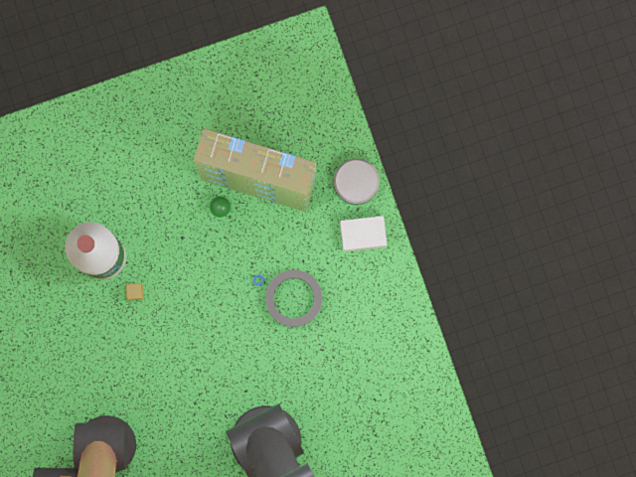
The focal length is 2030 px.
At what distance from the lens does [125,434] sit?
365.1cm

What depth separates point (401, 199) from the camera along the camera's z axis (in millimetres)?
4701

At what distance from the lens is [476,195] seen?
4703 millimetres

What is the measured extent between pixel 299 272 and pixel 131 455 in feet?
1.51

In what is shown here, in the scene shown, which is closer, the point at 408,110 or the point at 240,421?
the point at 240,421

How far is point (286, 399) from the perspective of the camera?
149.22 inches

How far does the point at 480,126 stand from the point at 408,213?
262mm

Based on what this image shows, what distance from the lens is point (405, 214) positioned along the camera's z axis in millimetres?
4698

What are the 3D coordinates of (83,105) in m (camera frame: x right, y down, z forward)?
(-0.442, -0.250, 3.832)

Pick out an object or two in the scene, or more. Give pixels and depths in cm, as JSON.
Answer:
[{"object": "cube", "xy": [134, 291], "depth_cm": 377.5}]

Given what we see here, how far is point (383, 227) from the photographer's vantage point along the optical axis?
12.351 ft

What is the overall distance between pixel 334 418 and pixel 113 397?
1.357ft

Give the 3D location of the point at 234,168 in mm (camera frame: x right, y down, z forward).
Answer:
(-145, -121, 3502)

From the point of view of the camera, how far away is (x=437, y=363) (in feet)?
12.46

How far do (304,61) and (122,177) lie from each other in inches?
16.06

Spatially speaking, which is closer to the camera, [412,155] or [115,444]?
[115,444]

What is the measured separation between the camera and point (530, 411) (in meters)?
4.66

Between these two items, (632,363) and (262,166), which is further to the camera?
(632,363)
